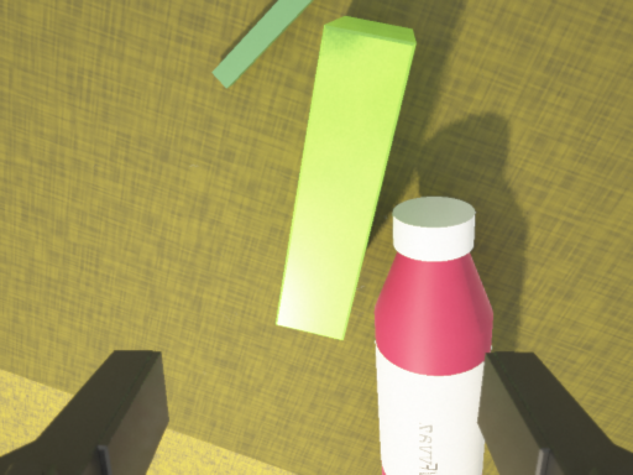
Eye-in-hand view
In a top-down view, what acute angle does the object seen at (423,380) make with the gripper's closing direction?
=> 85 degrees
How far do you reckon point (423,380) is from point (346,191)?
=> 86mm
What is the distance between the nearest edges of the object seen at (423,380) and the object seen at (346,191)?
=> 8mm
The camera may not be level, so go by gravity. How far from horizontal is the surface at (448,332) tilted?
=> 24 degrees
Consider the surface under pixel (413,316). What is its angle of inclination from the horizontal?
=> 31 degrees
